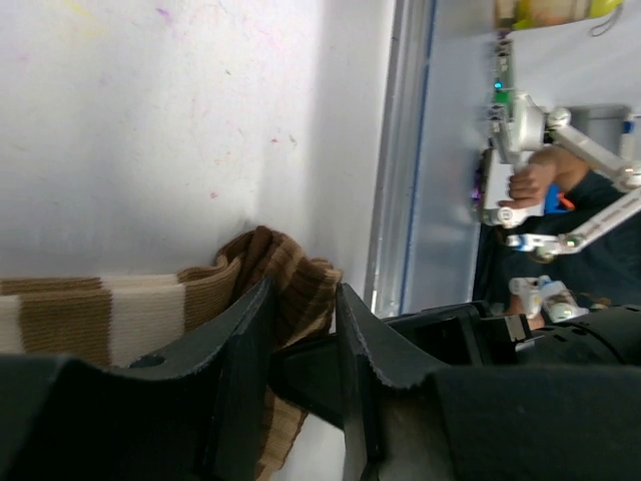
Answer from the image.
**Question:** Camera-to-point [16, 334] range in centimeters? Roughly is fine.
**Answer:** 9 centimetres

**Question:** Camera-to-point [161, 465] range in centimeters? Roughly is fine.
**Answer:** 5 centimetres

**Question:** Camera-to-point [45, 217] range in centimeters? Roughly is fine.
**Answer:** 9 centimetres

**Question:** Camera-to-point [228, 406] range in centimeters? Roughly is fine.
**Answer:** 7 centimetres

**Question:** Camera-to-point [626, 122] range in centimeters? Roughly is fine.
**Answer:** 203 centimetres

